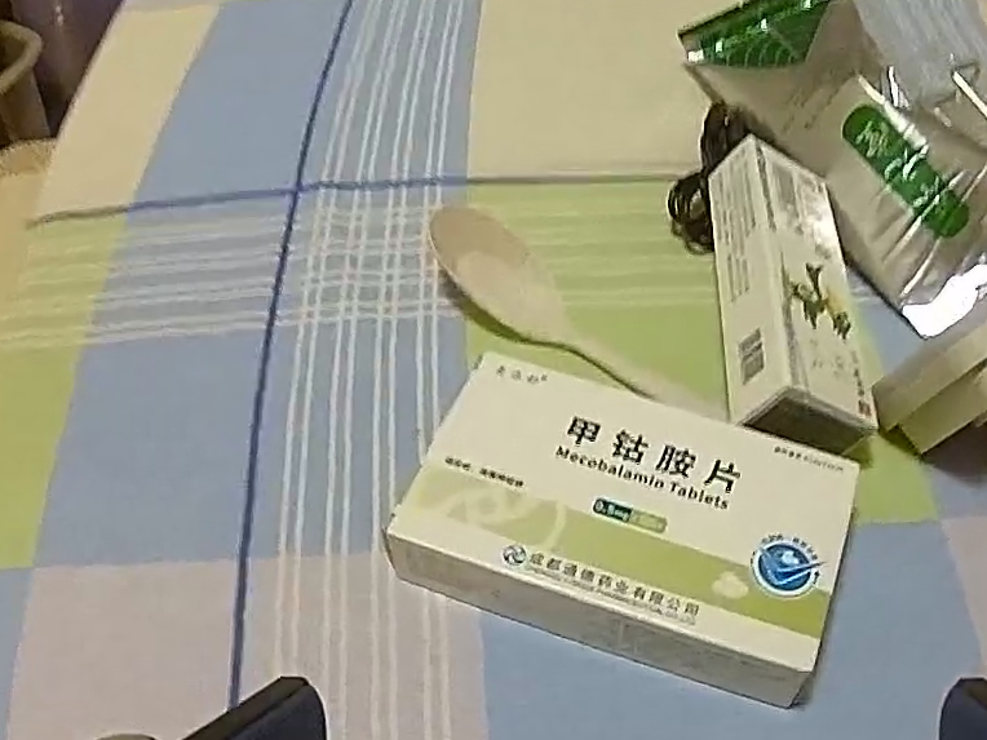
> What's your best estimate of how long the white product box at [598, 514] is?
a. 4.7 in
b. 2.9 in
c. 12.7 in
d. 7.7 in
a. 4.7 in
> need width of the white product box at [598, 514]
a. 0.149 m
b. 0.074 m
b. 0.074 m
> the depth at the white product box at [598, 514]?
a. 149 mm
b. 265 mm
b. 265 mm
